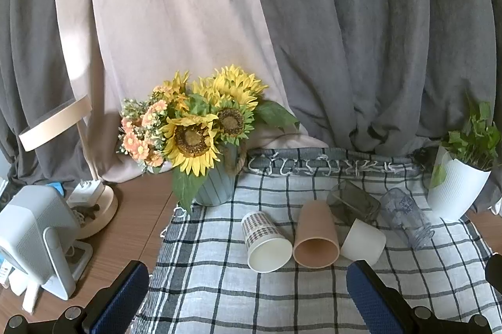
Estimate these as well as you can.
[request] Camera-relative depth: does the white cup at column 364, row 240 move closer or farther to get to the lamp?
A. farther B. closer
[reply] A
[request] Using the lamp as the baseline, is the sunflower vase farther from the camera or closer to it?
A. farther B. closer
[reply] B
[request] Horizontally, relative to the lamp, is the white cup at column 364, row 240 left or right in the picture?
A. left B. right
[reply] B
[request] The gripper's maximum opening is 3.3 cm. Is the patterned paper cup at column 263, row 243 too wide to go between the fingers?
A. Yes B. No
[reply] A
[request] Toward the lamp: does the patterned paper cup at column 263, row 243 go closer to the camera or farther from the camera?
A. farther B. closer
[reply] A
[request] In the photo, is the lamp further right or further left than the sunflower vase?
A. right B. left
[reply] B
